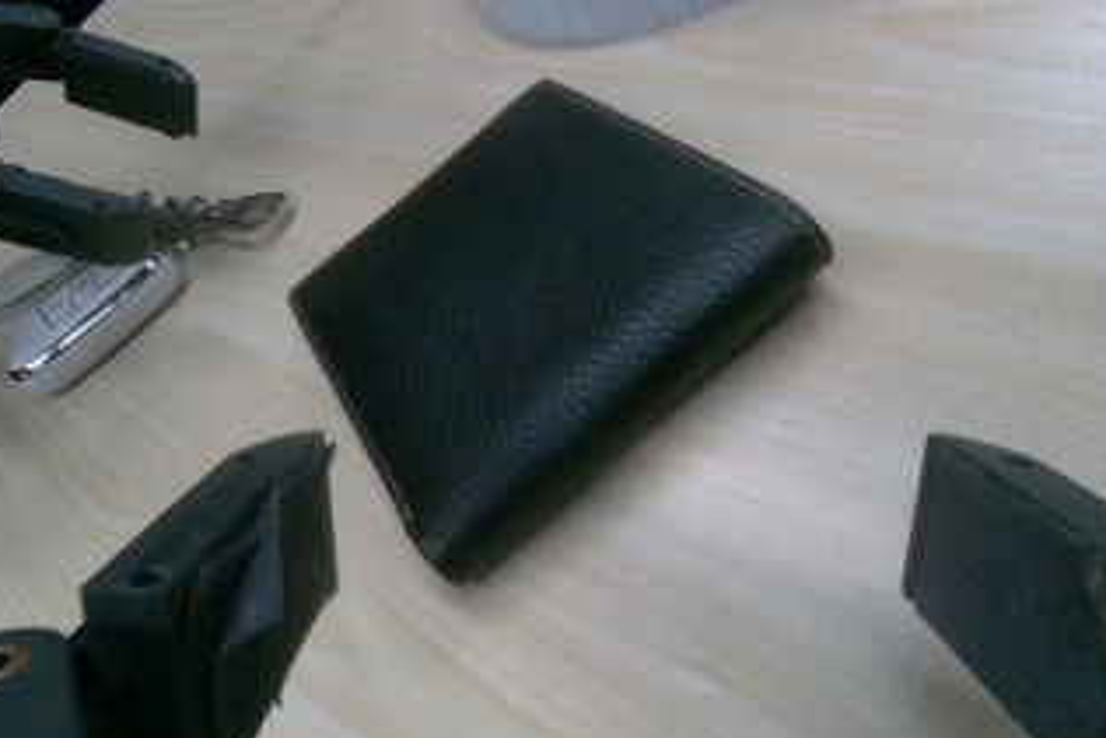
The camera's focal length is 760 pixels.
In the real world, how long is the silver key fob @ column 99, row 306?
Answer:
0.062 m
